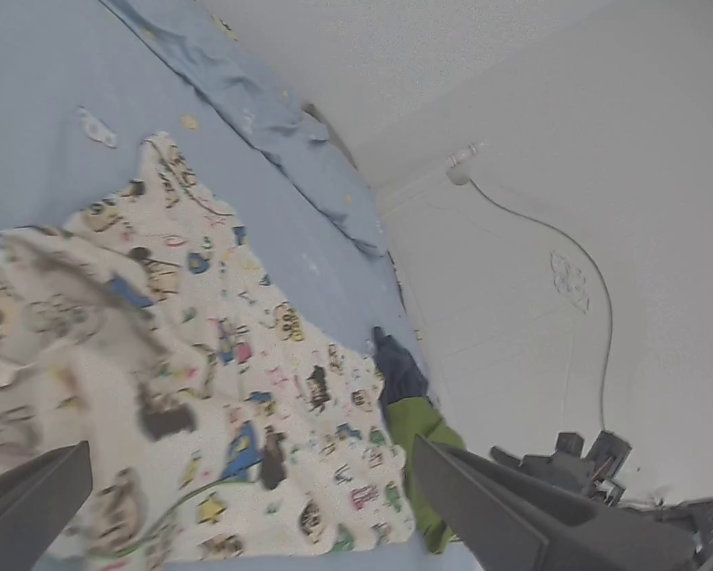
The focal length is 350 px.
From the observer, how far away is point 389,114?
6.076 ft

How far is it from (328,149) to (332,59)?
0.91 metres

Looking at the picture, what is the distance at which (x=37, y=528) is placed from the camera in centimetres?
4.7

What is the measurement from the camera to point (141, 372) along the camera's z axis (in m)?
0.21

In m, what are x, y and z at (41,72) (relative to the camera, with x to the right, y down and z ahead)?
(-0.273, -0.200, 0.204)

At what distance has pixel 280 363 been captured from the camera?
0.37 metres

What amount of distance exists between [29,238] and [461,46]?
2.03m

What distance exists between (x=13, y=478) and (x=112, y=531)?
104mm

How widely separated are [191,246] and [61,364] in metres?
0.19

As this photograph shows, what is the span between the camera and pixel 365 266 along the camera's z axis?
999mm

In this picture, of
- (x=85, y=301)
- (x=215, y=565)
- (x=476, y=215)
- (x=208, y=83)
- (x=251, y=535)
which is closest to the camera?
(x=85, y=301)

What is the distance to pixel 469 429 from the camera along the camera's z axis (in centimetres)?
109.1

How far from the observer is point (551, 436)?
38.75 inches

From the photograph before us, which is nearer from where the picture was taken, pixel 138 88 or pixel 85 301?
pixel 85 301

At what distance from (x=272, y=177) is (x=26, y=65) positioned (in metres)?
0.47

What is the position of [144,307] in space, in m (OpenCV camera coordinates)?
(-0.133, 0.015, 0.197)

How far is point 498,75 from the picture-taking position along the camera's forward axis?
1672mm

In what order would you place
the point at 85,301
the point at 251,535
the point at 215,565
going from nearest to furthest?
the point at 85,301
the point at 215,565
the point at 251,535

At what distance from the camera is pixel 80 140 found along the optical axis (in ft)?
0.75

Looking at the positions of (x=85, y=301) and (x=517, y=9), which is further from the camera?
(x=517, y=9)

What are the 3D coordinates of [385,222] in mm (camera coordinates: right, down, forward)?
(130, -271, 1566)

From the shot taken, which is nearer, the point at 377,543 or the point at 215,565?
the point at 215,565

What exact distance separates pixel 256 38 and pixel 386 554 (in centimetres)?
177.5
